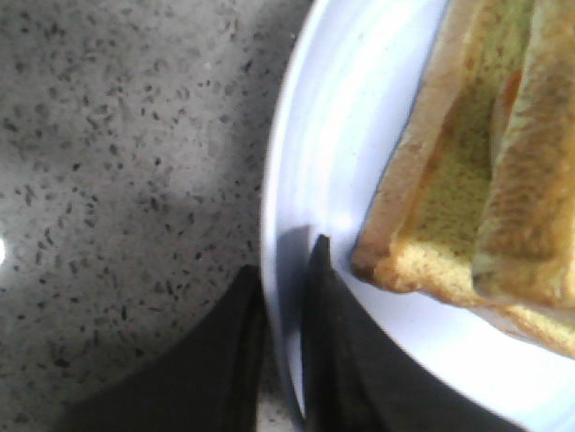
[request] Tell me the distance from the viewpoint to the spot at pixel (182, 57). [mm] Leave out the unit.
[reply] 123
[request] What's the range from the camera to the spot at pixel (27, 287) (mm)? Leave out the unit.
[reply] 114
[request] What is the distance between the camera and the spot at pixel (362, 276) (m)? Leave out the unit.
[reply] 0.135
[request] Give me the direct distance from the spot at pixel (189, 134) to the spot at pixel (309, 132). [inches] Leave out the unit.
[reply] 1.3
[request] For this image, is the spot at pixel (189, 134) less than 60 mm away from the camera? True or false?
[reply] false
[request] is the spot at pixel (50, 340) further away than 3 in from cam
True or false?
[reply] true
